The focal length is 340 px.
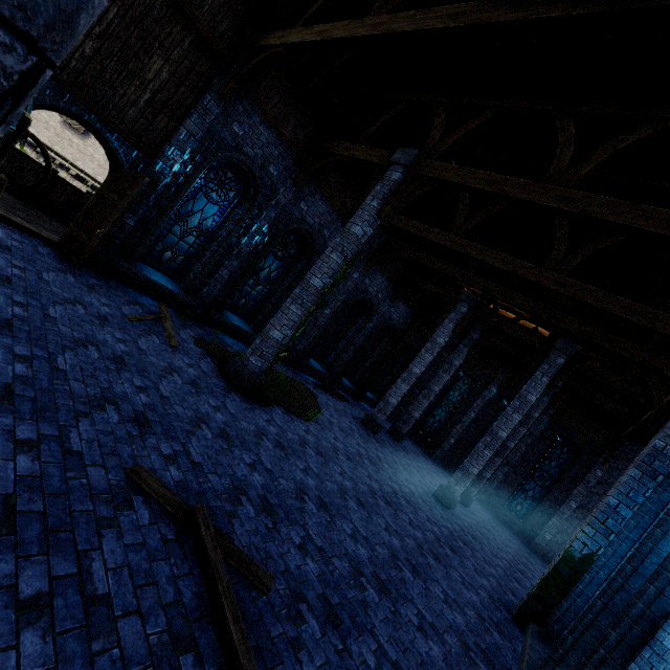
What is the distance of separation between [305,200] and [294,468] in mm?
8423

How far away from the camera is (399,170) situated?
800 cm

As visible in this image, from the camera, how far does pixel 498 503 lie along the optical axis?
58.1ft

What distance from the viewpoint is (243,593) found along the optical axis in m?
3.29

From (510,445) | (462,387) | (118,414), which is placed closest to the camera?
(118,414)

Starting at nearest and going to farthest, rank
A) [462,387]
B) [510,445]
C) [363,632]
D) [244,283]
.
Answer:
1. [363,632]
2. [244,283]
3. [510,445]
4. [462,387]

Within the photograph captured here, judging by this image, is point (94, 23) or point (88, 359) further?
point (94, 23)

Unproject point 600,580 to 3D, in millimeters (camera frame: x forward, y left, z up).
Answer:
(5566, -4410, -4079)

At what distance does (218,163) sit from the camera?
930 centimetres

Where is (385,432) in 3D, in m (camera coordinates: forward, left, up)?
(16.70, -2.53, -4.88)

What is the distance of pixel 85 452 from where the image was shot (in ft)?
11.4

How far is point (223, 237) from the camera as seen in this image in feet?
32.6

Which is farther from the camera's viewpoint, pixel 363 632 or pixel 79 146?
pixel 79 146

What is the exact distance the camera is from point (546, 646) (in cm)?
546

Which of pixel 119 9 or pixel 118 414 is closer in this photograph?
pixel 118 414

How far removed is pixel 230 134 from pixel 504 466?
19.4 metres

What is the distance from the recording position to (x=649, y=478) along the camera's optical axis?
273 inches

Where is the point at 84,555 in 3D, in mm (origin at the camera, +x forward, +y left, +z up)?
(2623, 1963, -1725)

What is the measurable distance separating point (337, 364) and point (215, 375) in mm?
9387

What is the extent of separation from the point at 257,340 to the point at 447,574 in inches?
259

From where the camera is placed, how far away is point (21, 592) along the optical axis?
2182 millimetres

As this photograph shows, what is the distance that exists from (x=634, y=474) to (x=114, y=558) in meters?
9.27

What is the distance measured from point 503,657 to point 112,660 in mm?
6322
